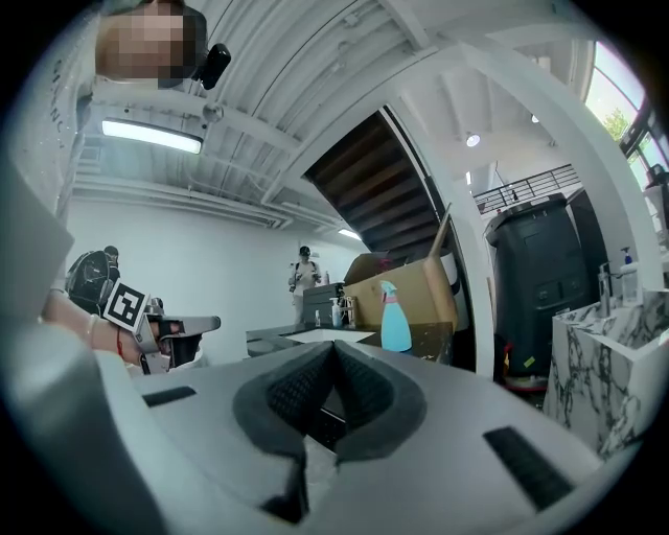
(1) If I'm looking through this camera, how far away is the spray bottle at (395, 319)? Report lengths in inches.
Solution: Approximately 15.6 in
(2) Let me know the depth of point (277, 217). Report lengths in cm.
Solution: Approximately 269.6 cm
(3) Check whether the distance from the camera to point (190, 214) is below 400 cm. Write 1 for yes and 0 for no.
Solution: 1
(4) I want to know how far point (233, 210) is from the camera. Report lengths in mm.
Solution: Approximately 2170 mm
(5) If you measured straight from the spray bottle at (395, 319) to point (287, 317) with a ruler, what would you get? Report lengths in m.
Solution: Approximately 2.713 m
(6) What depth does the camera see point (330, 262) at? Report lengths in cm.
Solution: Approximately 390.5 cm
